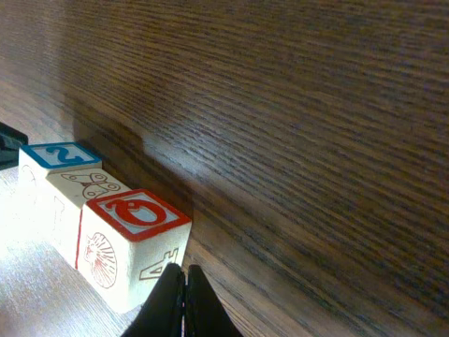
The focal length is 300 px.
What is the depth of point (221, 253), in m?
0.109
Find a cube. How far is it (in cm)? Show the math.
Pixel: (135, 229)
Edges: (87, 280), (164, 201)
Apparent size = √((164 − 87)² + (280 − 201)²) = 110 px
Real size ≈ 4.1 cm
Distance from the camera = focal length × real size / apparent size = 300 × 4.1 / 110 = 11.2 cm
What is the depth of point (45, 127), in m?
0.192
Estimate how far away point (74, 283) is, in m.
0.192
